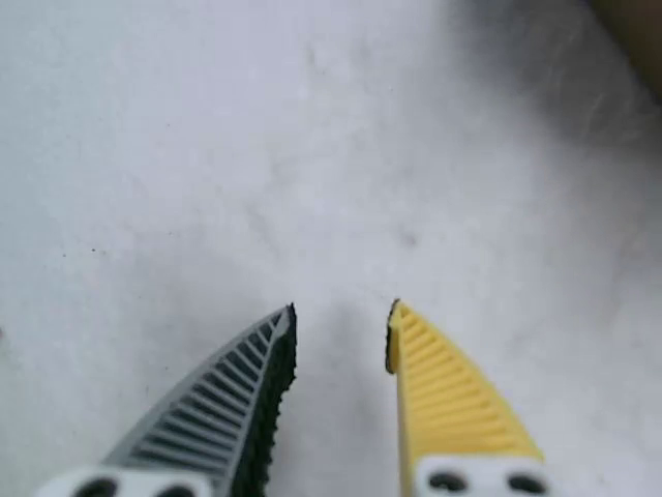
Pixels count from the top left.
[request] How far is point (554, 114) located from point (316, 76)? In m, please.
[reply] Close to 0.104 metres.
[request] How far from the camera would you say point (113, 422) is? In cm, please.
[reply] Maybe 21.8 centimetres.
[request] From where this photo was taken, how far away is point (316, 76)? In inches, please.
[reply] That's 8.5 inches.
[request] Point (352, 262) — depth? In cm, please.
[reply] About 19.2 centimetres from the camera.
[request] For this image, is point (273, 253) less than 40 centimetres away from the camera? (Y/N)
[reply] Y.
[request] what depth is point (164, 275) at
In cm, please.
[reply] 22.8 centimetres from the camera.
